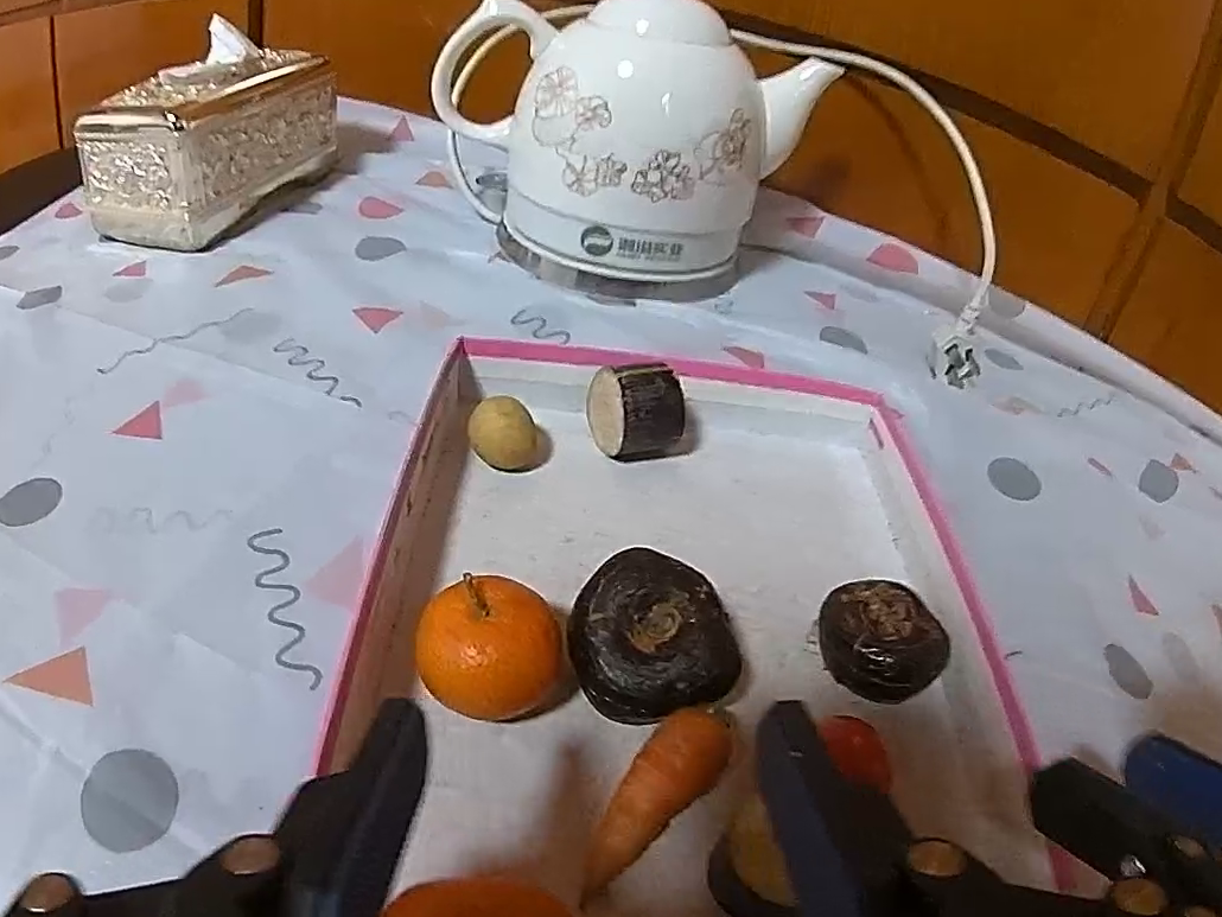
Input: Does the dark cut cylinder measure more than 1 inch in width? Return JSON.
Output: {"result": true}
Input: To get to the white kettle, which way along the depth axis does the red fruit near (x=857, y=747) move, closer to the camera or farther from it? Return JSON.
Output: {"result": "farther"}
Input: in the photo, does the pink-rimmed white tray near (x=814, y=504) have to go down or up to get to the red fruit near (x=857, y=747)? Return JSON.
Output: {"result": "down"}
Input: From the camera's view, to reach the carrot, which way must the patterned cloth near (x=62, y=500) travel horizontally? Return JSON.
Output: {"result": "right"}
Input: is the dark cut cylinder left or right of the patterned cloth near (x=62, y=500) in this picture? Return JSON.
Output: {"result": "right"}
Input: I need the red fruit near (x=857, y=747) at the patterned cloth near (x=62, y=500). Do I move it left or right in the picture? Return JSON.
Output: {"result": "left"}
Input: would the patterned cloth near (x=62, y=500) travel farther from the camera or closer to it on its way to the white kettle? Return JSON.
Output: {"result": "farther"}
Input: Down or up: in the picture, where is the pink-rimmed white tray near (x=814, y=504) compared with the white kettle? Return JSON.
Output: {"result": "down"}
